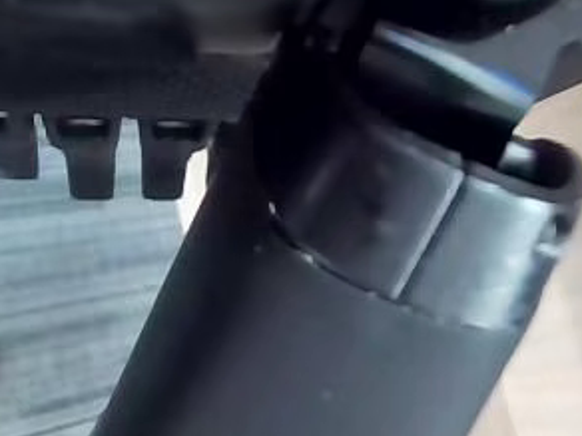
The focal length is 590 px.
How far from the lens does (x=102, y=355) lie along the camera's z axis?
0.585 meters

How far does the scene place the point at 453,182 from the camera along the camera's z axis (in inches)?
1.95

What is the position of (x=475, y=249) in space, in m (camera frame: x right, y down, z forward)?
(0.014, 0.003, 0.051)

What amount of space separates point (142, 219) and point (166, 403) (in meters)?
0.622

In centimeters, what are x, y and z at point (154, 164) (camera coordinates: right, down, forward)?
(-3.1, -1.2, 13.4)

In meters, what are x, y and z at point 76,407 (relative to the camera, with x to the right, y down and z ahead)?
(-0.216, 0.191, 0.555)

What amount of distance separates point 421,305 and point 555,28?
0.029m

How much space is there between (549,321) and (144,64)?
0.746 m

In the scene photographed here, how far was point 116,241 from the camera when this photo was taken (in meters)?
0.629

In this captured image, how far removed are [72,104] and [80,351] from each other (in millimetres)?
544

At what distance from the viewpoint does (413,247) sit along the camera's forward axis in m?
0.050

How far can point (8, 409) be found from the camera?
518 millimetres

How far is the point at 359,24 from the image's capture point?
0.056m

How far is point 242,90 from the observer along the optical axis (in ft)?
0.255

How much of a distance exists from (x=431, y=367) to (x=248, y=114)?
2.8 cm

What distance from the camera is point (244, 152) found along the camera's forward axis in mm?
54

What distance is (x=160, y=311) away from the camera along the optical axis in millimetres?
57
